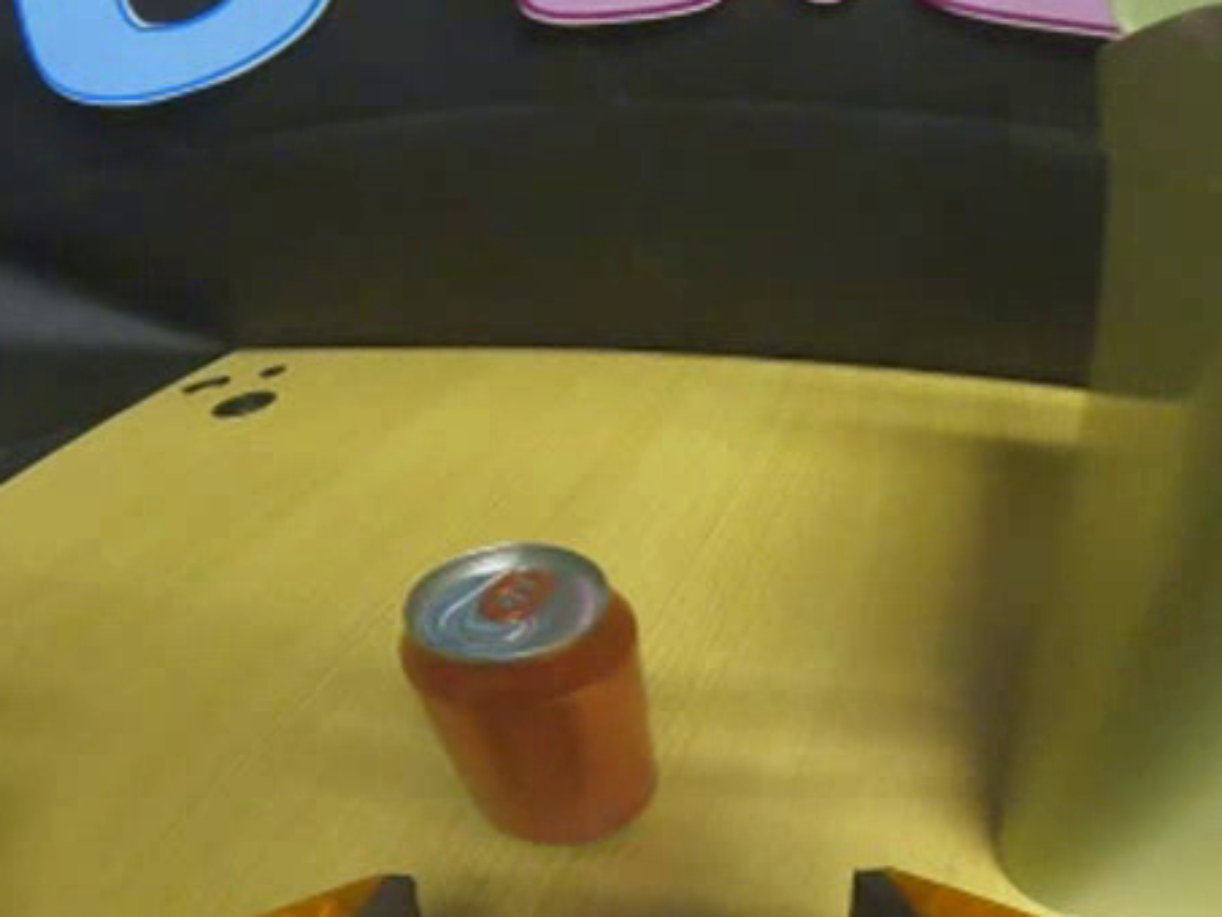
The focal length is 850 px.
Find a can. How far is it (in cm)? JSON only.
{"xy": [531, 688], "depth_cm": 21.8}
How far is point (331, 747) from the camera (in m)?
0.33
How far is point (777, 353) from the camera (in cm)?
65.6
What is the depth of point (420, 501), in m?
0.52
